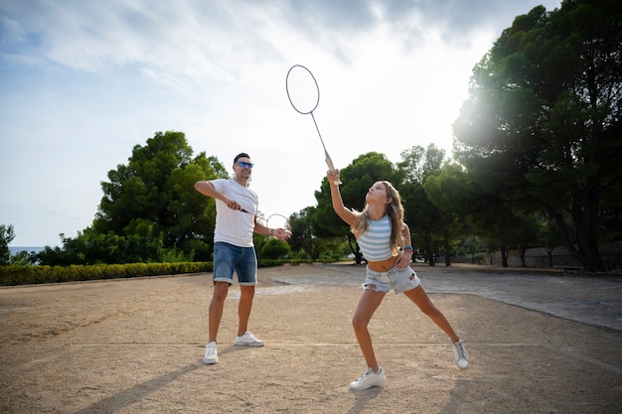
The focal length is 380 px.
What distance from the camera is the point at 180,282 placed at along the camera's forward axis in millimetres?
17562

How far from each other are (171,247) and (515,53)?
27728 millimetres

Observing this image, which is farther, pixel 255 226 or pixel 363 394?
pixel 255 226

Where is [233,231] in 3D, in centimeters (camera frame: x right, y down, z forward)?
(-98, 31, 475)

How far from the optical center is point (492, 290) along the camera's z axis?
1176cm

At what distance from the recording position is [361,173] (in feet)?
134

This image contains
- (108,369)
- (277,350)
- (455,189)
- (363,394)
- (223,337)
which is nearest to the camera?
(363,394)

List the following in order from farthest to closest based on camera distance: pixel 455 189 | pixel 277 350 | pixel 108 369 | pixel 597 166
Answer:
pixel 455 189, pixel 597 166, pixel 277 350, pixel 108 369

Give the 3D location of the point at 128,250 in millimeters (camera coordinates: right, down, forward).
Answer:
(-11349, 2721, 23641)

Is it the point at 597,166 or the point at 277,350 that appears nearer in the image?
the point at 277,350

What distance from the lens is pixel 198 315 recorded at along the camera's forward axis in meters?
7.70

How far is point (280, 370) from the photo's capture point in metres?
3.87

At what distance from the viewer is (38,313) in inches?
324

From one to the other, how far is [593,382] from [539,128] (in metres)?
19.6

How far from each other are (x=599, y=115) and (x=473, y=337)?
16.9 m

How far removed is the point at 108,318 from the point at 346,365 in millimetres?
5552

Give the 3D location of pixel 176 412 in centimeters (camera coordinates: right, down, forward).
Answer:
(-102, 155, 287)

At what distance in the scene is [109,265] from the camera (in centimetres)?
1952

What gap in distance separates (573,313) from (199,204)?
29201 mm

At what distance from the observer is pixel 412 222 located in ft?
114

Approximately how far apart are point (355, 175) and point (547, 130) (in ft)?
78.7

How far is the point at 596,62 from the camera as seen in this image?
19453 millimetres

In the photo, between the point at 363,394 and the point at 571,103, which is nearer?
the point at 363,394
